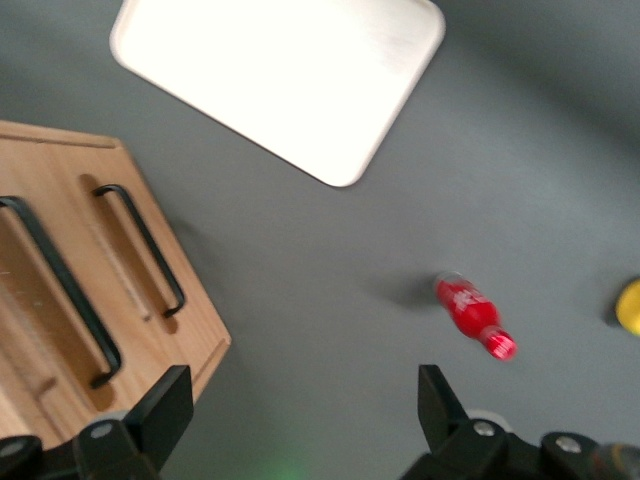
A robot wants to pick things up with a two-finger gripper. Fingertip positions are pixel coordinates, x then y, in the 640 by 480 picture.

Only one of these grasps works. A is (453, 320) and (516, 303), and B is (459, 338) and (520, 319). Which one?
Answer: B

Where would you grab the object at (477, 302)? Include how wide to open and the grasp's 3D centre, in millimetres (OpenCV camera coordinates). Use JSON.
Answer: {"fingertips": [[471, 341], [510, 327]], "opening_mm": 46, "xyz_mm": [184, 104, 425]}

